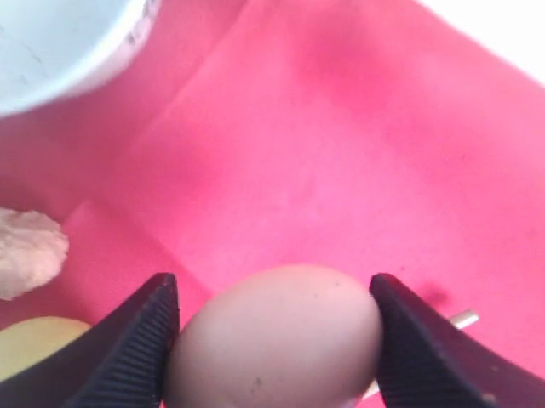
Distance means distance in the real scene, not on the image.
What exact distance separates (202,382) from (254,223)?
0.09 meters

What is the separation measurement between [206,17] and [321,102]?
0.06 m

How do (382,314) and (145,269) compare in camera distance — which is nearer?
(382,314)

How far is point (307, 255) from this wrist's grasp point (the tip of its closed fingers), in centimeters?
5.4

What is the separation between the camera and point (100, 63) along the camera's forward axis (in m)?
0.13

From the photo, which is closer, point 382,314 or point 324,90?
point 382,314

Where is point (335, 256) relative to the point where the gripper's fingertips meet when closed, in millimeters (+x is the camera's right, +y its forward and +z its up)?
(25, 50, 6)

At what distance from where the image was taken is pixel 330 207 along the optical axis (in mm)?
171

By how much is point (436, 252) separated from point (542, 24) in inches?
4.04

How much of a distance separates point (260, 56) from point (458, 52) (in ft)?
0.26

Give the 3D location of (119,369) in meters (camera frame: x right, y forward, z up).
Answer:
(-0.027, 0.077, -0.033)

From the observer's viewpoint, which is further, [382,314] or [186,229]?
[186,229]

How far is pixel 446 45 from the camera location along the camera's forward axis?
170mm

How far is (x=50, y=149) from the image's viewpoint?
18.5 cm

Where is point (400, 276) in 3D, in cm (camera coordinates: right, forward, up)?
(5.2, 16.7, -3.6)

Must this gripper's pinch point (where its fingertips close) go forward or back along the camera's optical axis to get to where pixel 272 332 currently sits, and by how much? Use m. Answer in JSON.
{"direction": "back", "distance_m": 0.028}

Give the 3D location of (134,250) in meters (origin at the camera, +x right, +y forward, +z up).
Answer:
(-0.058, 0.179, -0.027)

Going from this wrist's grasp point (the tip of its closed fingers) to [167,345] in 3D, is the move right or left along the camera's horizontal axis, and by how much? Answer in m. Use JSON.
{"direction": "left", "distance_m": 0.028}

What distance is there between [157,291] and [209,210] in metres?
0.08

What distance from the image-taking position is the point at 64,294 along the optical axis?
18.1 centimetres

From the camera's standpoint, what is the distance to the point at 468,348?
8.0 cm

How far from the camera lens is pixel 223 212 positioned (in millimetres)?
176

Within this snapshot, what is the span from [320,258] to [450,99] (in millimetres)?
82

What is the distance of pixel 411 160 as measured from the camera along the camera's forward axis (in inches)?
6.65

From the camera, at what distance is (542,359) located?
0.524ft
